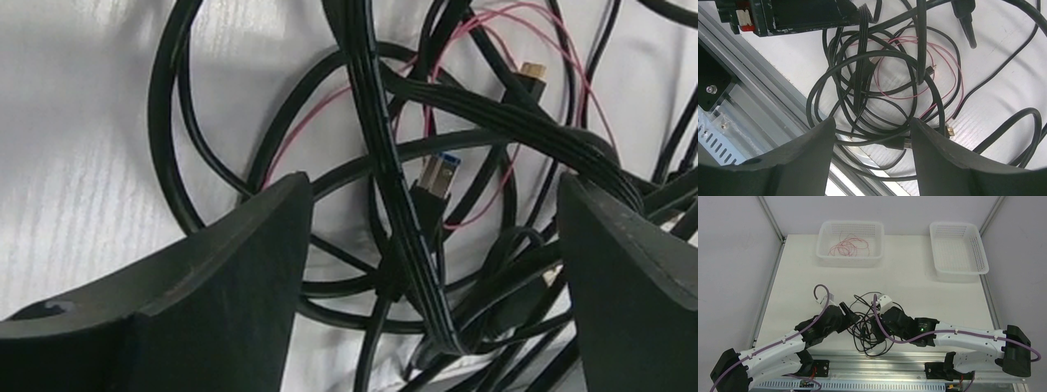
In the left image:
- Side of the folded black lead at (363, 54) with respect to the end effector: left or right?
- Left.
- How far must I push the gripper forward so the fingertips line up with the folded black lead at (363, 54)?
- 2.5 cm.
